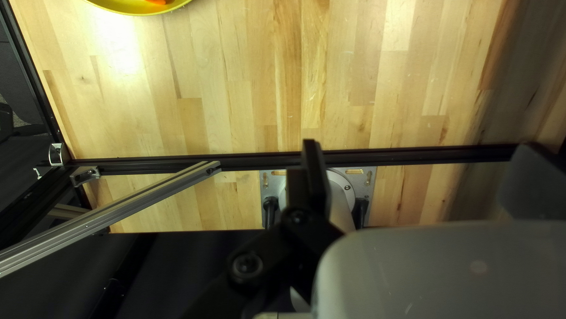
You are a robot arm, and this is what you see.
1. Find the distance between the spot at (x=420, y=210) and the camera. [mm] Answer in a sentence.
The depth of the spot at (x=420, y=210) is 574 millimeters.
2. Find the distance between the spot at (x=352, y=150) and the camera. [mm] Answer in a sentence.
The depth of the spot at (x=352, y=150) is 514 millimeters.
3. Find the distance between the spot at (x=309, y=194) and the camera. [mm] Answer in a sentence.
The depth of the spot at (x=309, y=194) is 110 millimeters.
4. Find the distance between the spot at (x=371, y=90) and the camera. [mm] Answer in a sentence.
The depth of the spot at (x=371, y=90) is 466 millimeters.
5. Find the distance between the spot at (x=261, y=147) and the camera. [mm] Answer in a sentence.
The depth of the spot at (x=261, y=147) is 510 millimeters.
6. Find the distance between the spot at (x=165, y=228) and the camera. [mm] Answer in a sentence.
The depth of the spot at (x=165, y=228) is 588 millimeters.
